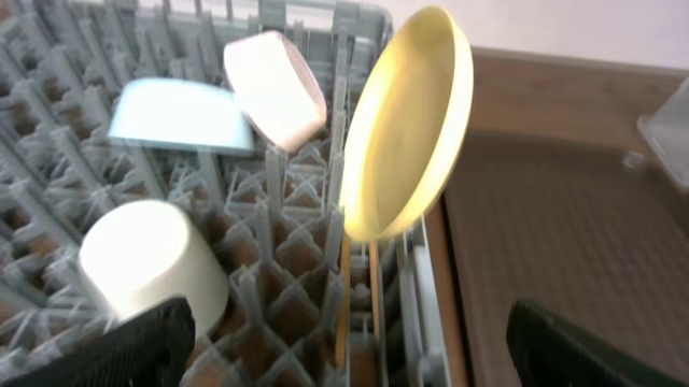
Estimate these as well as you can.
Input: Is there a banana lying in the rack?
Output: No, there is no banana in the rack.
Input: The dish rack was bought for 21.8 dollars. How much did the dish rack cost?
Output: The dish rack cost 21.8 dollars.
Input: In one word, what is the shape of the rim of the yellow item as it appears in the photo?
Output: Oval
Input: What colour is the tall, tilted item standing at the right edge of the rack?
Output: Yellow
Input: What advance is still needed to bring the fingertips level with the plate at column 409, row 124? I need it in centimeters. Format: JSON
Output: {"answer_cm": 22.0}
